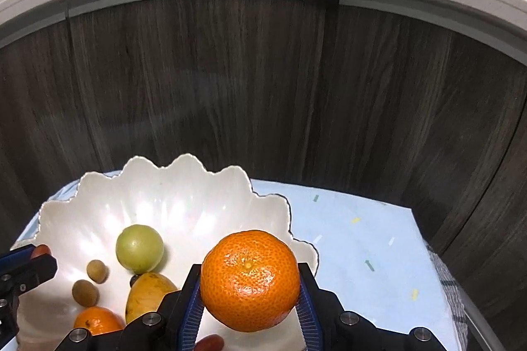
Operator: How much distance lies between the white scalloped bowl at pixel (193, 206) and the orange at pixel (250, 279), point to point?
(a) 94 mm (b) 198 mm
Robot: b
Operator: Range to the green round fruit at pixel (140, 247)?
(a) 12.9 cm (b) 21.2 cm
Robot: b
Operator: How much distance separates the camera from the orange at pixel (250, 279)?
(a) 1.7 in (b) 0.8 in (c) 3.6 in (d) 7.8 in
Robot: c
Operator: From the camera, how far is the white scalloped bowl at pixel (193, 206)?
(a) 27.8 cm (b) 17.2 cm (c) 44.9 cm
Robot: a
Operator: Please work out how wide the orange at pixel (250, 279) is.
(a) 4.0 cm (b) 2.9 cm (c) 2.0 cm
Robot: a
